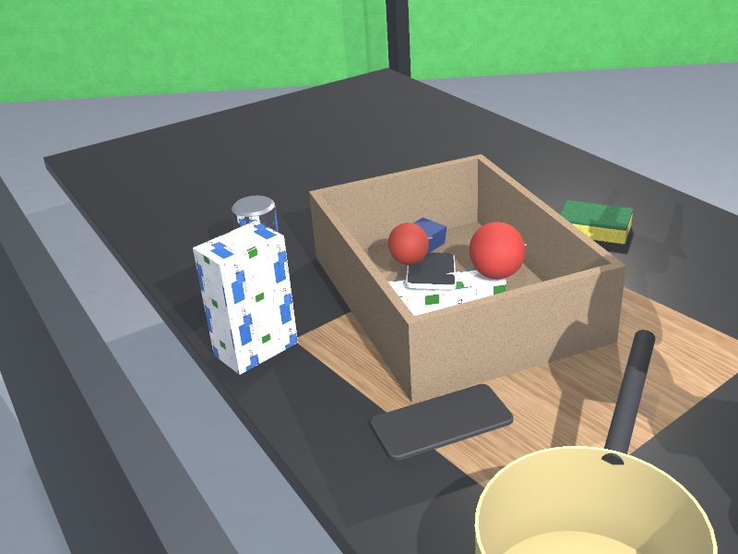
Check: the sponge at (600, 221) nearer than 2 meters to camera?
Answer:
yes
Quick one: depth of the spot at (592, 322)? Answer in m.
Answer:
Close to 1.09 meters.
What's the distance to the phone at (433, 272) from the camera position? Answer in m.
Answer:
Somewhere near 1.22 meters.
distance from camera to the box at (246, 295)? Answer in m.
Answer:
I'd estimate 1.07 meters.
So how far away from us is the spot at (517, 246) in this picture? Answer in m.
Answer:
Roughly 1.15 meters from the viewpoint.
